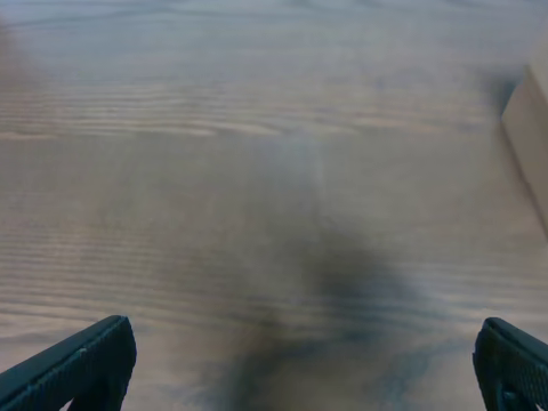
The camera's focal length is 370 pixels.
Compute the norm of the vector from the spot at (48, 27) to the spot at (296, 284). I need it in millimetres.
roughly 495 millimeters
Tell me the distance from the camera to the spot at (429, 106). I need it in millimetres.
It's 344 millimeters away.
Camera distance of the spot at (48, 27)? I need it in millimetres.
The spot at (48, 27) sits about 509 millimeters away.
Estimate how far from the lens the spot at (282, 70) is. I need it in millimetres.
Maybe 401 millimeters.
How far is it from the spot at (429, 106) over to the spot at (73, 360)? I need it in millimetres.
It's about 351 millimeters.
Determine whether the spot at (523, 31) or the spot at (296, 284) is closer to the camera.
Closer: the spot at (296, 284)
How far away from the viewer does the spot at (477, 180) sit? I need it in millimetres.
It's about 288 millimeters away.
